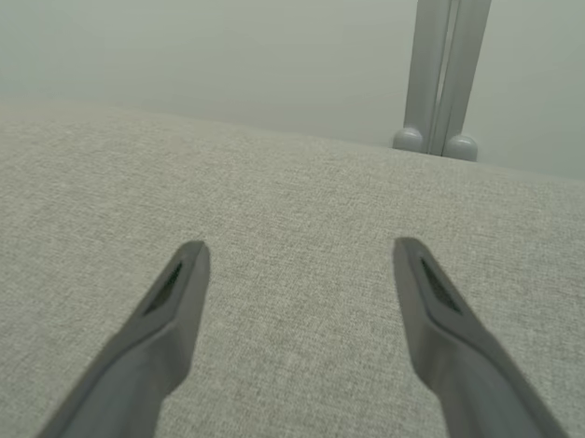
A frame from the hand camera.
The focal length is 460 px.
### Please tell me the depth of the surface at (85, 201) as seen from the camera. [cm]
26.8 cm from the camera.

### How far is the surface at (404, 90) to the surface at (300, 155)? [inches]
approx 12.7 in

